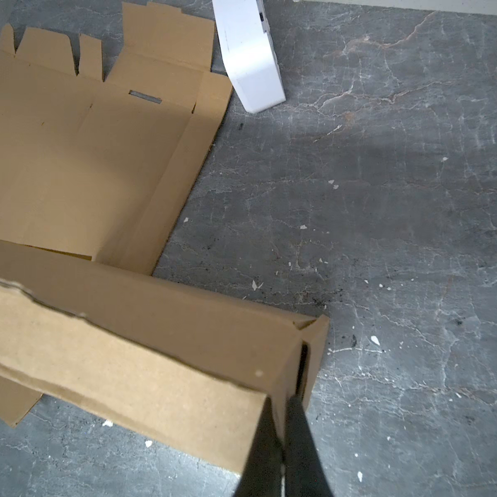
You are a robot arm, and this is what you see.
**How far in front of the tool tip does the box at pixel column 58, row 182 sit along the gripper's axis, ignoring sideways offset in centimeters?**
31.8 centimeters along the approach axis.

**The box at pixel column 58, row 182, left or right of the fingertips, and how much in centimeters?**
Best guess: 30.2 centimeters left.

